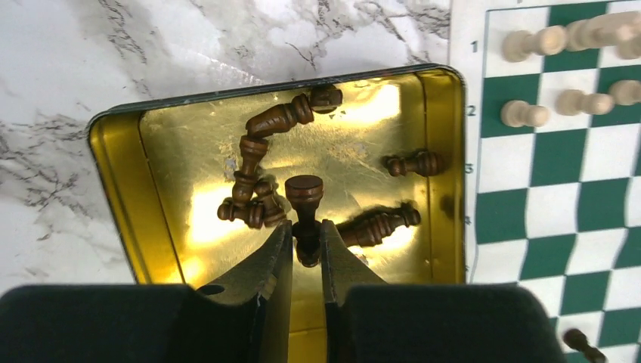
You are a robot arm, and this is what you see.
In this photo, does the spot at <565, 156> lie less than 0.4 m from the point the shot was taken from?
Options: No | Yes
Yes
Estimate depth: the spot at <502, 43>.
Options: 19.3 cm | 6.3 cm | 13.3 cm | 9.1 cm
19.3 cm
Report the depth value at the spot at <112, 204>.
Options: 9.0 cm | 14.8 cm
14.8 cm
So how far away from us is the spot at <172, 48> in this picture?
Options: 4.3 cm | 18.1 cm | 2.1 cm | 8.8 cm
18.1 cm
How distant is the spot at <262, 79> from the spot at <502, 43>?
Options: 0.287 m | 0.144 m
0.144 m
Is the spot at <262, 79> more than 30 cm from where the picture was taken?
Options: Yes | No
No
